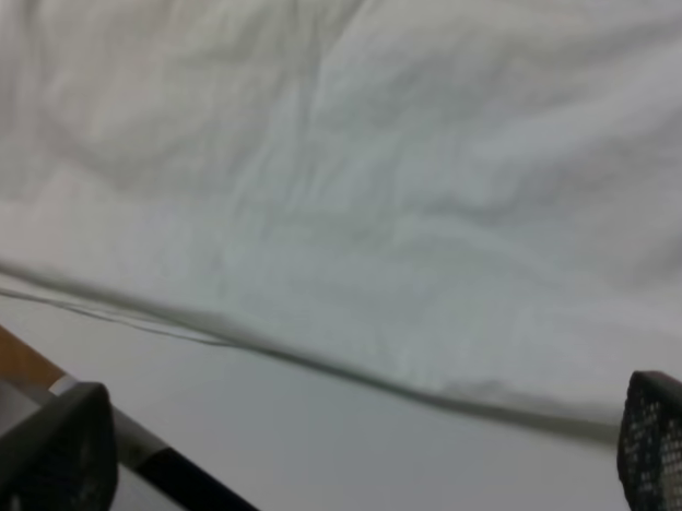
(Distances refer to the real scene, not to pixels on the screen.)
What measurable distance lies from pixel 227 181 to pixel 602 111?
0.686ft

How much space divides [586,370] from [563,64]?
6.34 inches

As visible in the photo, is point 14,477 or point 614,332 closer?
point 14,477

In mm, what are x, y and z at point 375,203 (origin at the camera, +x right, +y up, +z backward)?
(19, 29, -366)

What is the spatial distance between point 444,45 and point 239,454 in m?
0.251

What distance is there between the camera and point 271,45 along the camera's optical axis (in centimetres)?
38.6

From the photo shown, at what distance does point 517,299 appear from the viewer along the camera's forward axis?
1.152 ft

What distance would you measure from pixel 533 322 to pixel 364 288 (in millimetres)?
91

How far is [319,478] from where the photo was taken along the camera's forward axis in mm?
351

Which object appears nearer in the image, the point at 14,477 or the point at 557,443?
the point at 14,477

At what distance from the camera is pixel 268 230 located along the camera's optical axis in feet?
1.252

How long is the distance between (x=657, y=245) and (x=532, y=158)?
7.7cm

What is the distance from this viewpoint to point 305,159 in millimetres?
381

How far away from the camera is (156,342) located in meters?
0.380

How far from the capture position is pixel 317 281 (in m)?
0.370

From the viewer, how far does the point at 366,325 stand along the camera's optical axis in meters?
0.361

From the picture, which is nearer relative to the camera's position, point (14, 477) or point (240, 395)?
point (14, 477)

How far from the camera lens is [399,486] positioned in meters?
0.343

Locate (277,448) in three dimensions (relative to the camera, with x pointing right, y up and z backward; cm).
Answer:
(-3.4, -10.3, -35.8)

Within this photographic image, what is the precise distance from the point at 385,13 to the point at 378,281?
153mm

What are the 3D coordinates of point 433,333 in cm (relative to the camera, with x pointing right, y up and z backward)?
(4.8, -4.1, -34.4)
